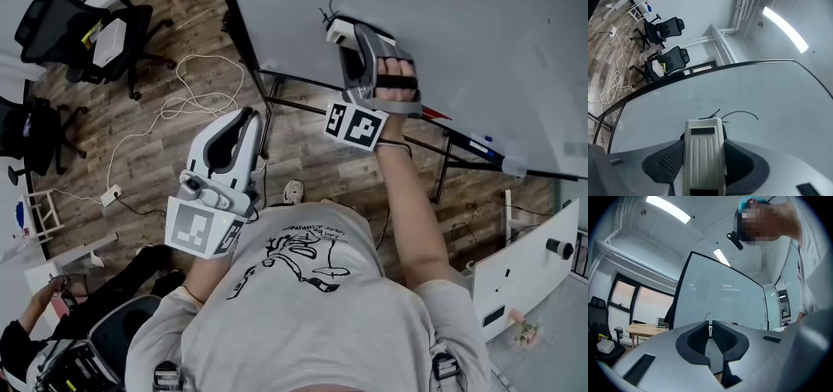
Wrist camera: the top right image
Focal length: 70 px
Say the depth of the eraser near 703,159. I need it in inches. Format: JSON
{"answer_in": 2.8}
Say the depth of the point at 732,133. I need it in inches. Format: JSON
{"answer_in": 4.4}
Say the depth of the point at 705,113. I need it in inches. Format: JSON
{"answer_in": 5.6}
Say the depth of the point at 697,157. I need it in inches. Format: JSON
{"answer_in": 2.8}
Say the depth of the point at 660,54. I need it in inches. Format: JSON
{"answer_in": 36.8}
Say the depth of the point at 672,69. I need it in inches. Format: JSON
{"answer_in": 57.3}
